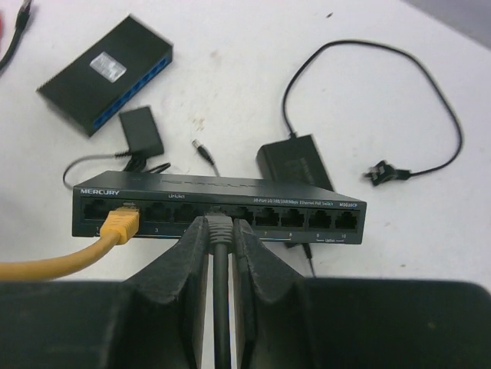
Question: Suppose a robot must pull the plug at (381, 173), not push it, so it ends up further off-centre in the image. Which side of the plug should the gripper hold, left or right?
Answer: right

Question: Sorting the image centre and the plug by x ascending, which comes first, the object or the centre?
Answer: the centre

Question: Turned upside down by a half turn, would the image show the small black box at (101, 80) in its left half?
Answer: no

